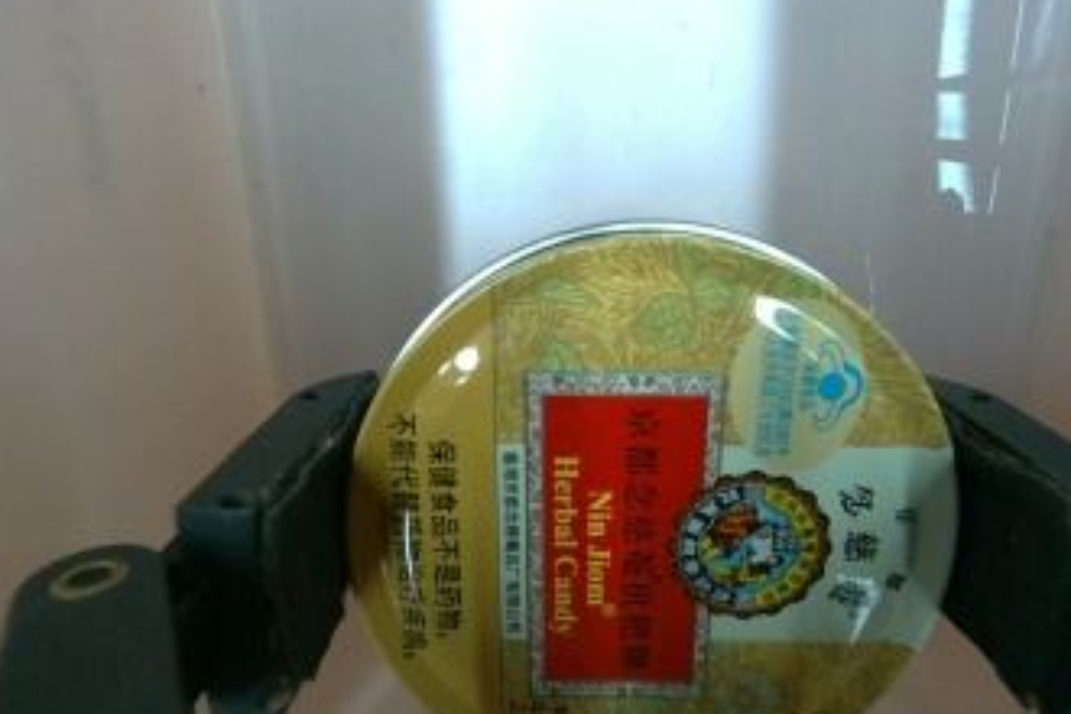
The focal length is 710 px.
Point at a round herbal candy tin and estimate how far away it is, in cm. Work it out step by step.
Location: (653, 514)
Opposite edges: (352, 490), (952, 490)
Span in the image = 952 − 352 = 600 px
Actual span ≈ 6.0 cm
Distance from the camera = focal length × actual span ÷ span in the image = 710 × 6.0 ÷ 600 = 7.1 cm
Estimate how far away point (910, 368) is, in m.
0.067
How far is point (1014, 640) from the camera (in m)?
0.066
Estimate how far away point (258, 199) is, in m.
0.128
